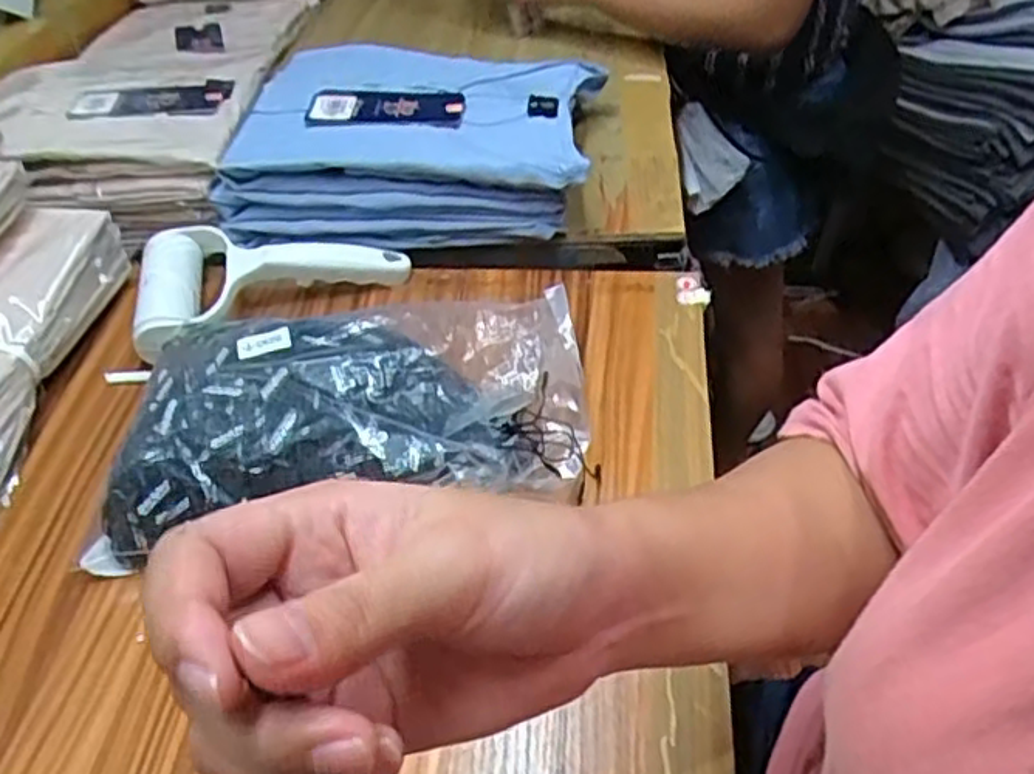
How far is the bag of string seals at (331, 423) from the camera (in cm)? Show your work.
Opposite edges: (111, 467), (582, 382)
Physical size ≈ 28.0 cm
Size in the image = √((582 − 111)² + (467 − 382)²) = 479 px
Focal length ≈ 870 px
Distance from the camera = focal length × physical size / size in the image = 870 × 28.0 / 479 = 50.9 cm
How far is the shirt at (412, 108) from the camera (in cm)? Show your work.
Opposite edges: (227, 145), (589, 165)
Physical size ≈ 28.6 cm
Size in the image = √((589 − 227)² + (165 − 145)²) = 363 px
Distance from the camera = focal length × physical size / size in the image = 870 × 28.6 / 363 = 68.5 cm
